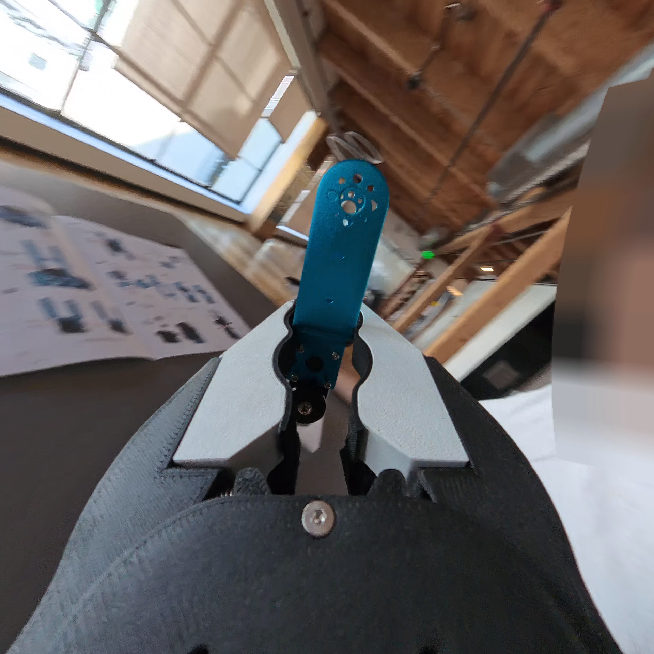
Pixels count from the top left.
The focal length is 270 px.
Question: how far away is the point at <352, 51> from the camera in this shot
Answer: Around 164.4 inches.

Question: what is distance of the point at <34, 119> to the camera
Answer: Around 95.9 inches.

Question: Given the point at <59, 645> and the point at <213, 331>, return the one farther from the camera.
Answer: The point at <213, 331> is more distant.

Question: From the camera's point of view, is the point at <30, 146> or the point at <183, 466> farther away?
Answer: The point at <30, 146> is the farther one.

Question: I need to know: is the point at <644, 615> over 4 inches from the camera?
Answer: Yes

